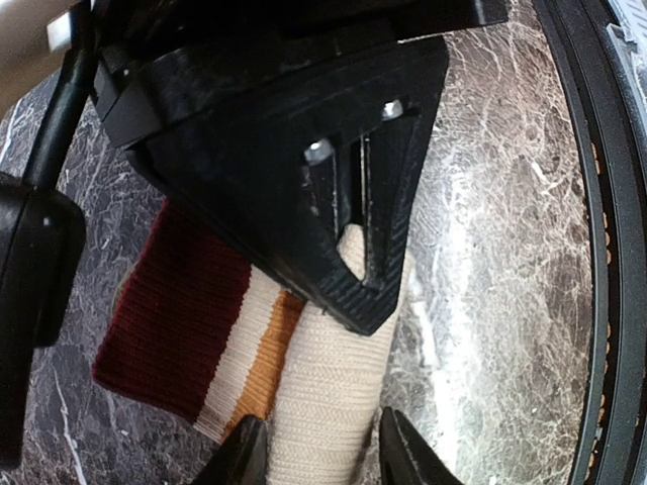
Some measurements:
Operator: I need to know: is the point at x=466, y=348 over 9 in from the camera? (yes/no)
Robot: no
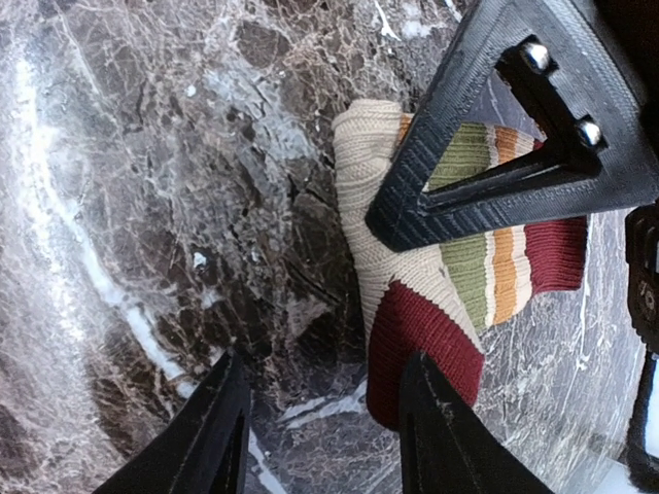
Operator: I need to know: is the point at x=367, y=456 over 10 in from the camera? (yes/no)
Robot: no
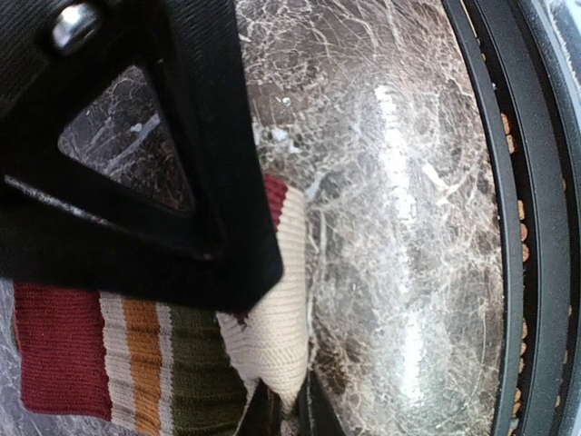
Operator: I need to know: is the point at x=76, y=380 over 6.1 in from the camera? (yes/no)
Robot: no
